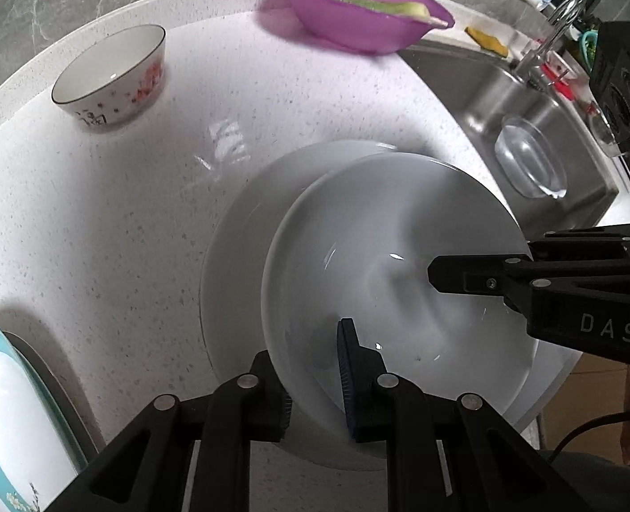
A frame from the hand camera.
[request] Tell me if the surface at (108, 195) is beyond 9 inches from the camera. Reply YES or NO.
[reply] NO.
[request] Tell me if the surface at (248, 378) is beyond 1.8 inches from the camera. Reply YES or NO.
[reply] YES.
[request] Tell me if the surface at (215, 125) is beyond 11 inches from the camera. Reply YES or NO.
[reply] NO.
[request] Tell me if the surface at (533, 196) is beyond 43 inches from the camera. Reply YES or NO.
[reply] NO.
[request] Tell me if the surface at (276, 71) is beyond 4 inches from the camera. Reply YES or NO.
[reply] YES.
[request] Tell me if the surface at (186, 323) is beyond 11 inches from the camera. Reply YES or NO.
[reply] NO.
